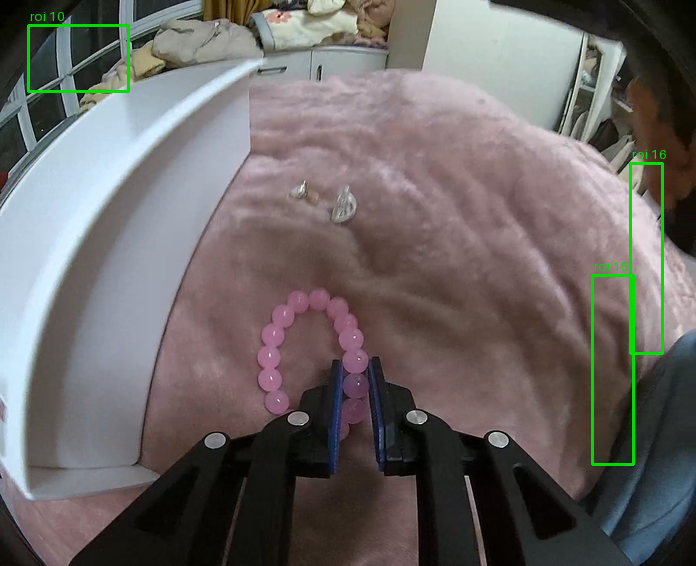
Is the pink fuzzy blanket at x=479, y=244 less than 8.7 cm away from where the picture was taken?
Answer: no
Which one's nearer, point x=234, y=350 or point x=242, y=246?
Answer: point x=234, y=350
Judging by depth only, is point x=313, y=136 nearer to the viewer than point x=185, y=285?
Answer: no
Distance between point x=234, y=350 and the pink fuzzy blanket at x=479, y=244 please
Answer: 19.4 cm
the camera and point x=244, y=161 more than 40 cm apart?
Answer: no
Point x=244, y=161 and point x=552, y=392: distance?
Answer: 32.5 cm
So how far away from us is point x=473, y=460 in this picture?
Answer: 6.3 cm
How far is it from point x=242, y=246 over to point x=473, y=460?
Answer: 17.2 cm
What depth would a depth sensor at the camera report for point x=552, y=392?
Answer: 13.8 cm
